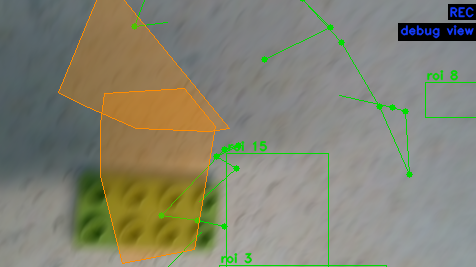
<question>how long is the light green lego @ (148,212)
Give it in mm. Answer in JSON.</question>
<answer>{"estimate_mm": 63}</answer>
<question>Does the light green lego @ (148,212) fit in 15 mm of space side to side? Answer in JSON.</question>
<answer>{"estimate": false}</answer>
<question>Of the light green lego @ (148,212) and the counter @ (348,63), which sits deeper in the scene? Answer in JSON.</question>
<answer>{"estimate": "counter"}</answer>
